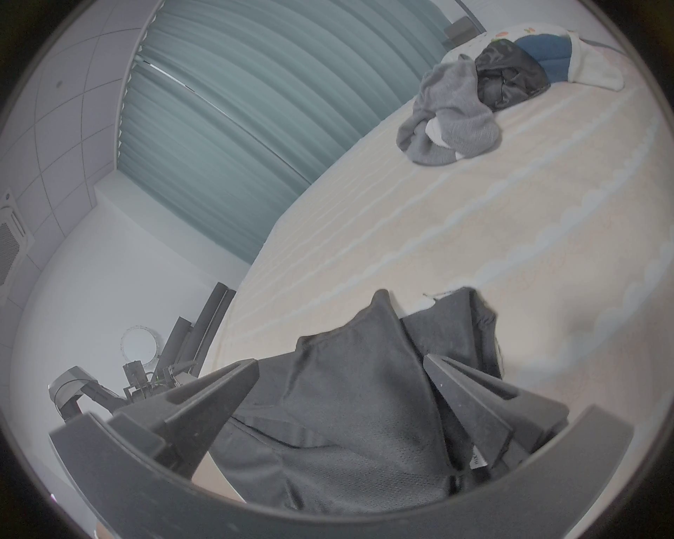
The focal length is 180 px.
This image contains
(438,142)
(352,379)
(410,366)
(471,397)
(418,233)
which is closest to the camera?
(471,397)

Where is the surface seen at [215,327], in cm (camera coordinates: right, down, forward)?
(-144.3, 68.0, 185.8)

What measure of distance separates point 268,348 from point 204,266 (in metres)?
2.364

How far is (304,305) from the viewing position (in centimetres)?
30.2

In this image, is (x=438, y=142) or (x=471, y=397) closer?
(x=471, y=397)

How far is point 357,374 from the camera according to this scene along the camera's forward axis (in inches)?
5.84

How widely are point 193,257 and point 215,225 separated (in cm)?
51.2

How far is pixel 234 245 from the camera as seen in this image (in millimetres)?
2306

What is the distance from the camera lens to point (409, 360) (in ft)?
0.396

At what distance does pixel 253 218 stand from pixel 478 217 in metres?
2.133

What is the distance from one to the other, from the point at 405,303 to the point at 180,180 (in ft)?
8.332

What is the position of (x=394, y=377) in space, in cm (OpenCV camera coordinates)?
(4.4, 8.1, 12.2)

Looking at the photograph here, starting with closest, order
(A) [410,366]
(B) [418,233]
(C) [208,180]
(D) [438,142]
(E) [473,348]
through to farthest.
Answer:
(E) [473,348], (A) [410,366], (B) [418,233], (D) [438,142], (C) [208,180]

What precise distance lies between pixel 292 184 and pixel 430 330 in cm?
171.9

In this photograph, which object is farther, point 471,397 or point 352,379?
point 352,379

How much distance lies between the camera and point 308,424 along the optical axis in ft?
0.489

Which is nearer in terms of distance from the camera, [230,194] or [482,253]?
[482,253]

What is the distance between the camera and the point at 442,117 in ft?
0.620

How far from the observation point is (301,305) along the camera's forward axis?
0.313 metres

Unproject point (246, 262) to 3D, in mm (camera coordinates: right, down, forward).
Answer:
(-1366, -112, 2603)

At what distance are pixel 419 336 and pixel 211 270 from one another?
8.615 ft

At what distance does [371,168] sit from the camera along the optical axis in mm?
449

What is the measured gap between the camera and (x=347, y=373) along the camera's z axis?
0.156m
